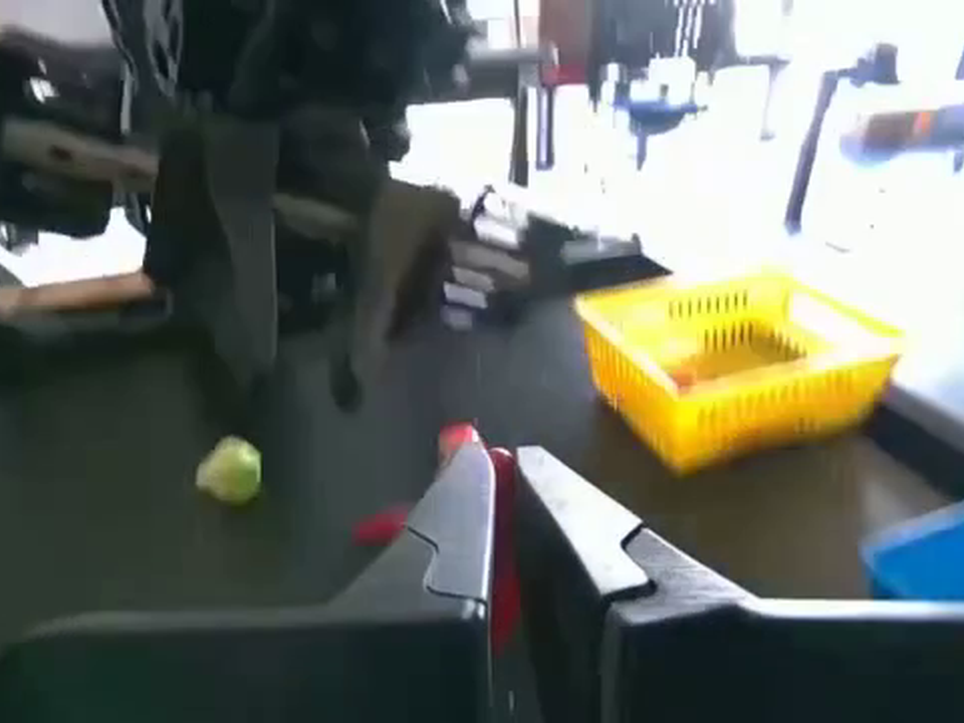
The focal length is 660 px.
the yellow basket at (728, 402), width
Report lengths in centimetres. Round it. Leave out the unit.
16
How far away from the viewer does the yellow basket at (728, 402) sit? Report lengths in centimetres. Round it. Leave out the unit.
32
